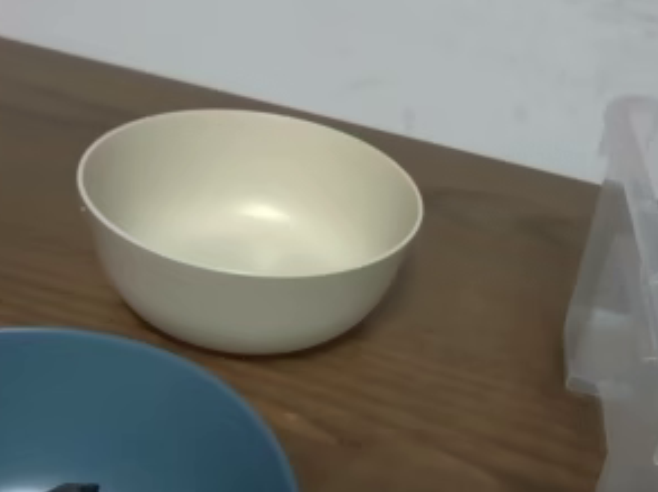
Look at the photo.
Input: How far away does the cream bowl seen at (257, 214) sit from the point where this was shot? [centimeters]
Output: 44.7 centimeters.
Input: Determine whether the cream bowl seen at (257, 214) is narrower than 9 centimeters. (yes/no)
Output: No.
